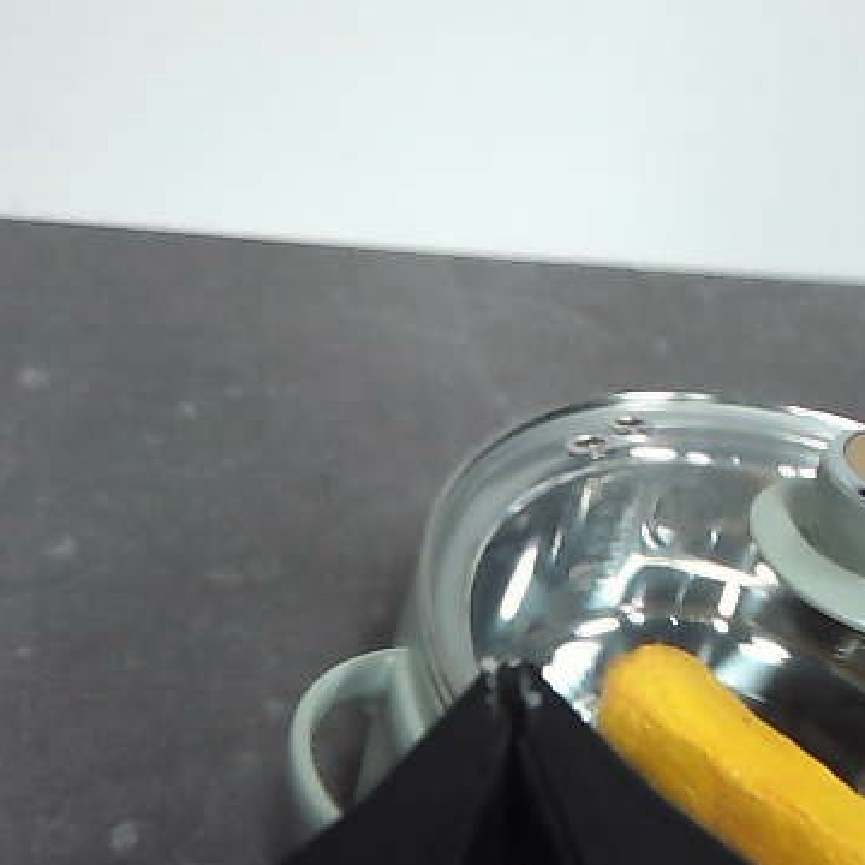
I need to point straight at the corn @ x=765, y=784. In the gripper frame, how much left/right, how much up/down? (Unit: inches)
Right by 3.0 in, down by 5.1 in

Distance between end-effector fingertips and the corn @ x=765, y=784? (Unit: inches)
Approx. 8.7 in

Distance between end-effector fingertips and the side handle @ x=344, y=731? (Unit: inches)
Approx. 12.1 in

